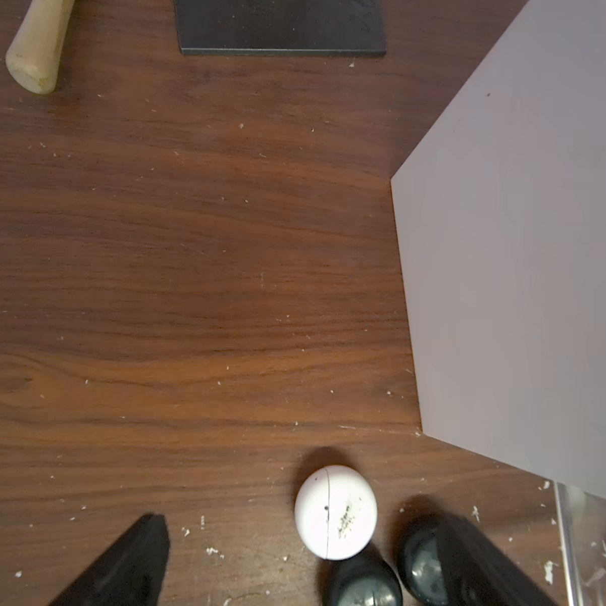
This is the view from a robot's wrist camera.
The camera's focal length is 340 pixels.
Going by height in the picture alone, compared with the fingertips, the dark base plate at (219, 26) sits higher.
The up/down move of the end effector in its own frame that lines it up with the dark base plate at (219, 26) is 0.151 m up.
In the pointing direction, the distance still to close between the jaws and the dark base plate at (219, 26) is 0.223 m.
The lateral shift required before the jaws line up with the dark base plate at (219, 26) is 0.052 m to the left.
